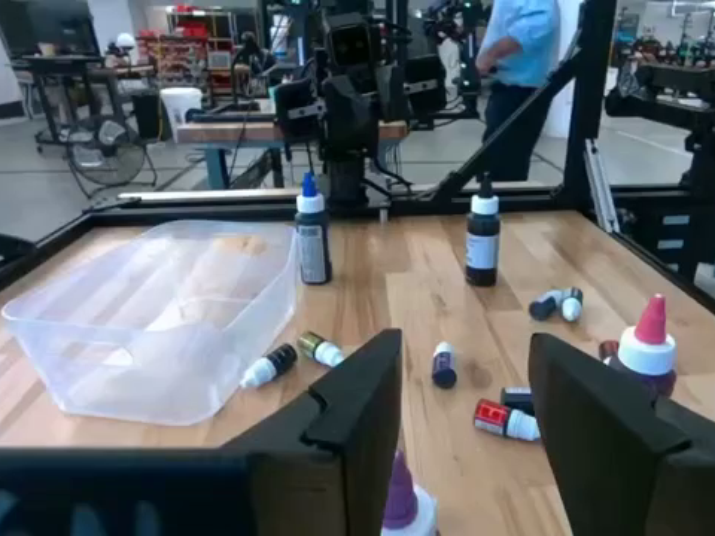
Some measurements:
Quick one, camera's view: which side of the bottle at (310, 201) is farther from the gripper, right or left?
left

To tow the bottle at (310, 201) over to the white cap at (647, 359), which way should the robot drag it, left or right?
right

